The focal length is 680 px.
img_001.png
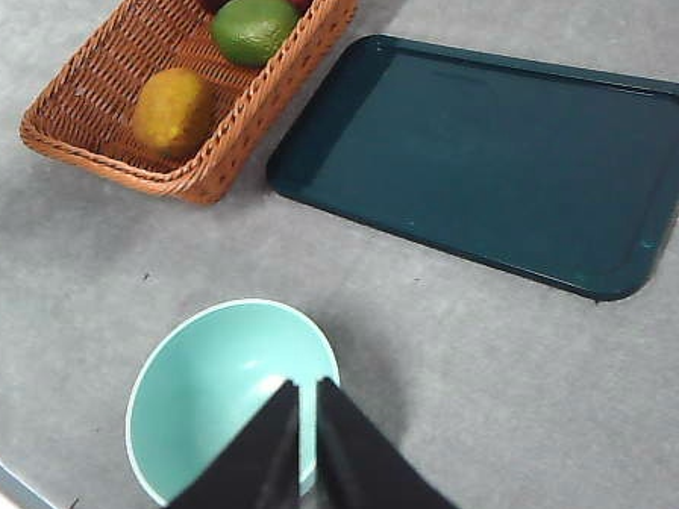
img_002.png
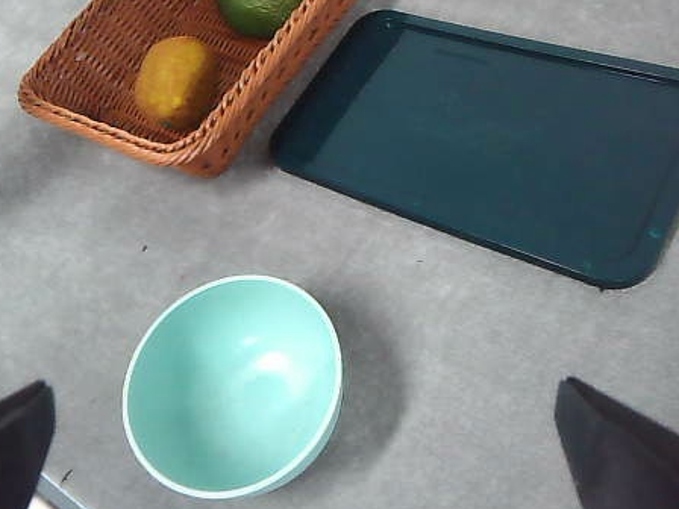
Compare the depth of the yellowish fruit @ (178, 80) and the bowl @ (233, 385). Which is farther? The yellowish fruit
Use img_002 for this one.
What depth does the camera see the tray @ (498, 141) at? About 0.454 m
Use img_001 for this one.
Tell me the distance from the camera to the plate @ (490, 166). About 0.458 m
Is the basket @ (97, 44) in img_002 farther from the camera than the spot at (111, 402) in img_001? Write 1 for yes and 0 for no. 1
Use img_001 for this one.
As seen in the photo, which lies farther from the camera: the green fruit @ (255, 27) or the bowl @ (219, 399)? The green fruit
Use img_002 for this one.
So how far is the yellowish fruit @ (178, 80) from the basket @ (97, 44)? About 0.107 m
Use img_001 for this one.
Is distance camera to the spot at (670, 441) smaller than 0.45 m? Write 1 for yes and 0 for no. 1
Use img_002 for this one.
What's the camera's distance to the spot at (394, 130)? About 0.480 m
